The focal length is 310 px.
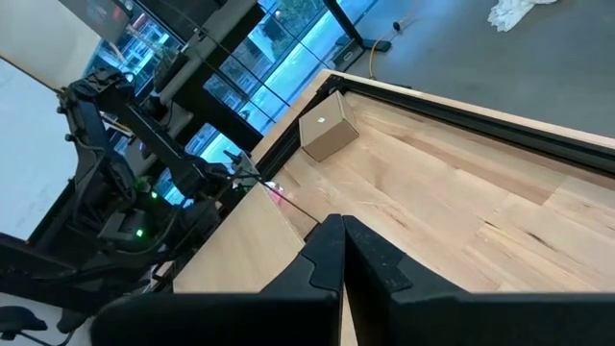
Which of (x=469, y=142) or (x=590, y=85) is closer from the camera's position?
(x=469, y=142)

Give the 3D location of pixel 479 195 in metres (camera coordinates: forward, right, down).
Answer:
(0.382, 0.205, 0.026)

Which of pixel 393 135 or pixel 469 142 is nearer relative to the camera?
pixel 469 142

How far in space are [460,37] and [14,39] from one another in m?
3.160

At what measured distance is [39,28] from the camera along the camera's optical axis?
2.386 m

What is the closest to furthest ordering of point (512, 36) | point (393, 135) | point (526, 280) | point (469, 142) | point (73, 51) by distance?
point (526, 280)
point (469, 142)
point (393, 135)
point (512, 36)
point (73, 51)

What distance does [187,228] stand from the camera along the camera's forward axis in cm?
53.5

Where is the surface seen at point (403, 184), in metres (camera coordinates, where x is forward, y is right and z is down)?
(0.470, 0.136, 0.014)

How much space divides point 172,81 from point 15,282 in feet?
2.226

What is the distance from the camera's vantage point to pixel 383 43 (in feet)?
7.708

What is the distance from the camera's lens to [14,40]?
2.328 metres

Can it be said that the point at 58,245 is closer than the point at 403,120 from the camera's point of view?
No

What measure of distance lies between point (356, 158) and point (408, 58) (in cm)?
173.3

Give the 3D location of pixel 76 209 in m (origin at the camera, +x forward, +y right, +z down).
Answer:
(0.451, -0.346, 0.050)

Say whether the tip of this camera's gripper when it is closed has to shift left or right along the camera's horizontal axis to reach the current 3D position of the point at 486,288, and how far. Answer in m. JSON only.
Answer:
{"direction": "right", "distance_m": 0.170}

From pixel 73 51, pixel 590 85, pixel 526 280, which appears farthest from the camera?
pixel 73 51

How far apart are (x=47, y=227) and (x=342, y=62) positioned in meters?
2.553

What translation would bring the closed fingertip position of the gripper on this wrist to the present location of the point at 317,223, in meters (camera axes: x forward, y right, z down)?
(0.438, -0.002, 0.067)

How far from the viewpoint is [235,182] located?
741 mm

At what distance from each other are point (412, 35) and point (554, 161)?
2.112 metres

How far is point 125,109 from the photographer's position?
59.2 cm

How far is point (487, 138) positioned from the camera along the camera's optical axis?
41.7 centimetres

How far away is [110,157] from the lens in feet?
1.558

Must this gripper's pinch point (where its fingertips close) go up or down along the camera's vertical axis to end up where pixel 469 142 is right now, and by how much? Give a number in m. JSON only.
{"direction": "up", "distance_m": 0.063}

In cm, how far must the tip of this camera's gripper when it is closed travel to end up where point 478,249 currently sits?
30.3

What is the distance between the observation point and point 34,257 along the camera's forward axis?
0.684m

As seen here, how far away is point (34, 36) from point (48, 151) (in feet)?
2.950
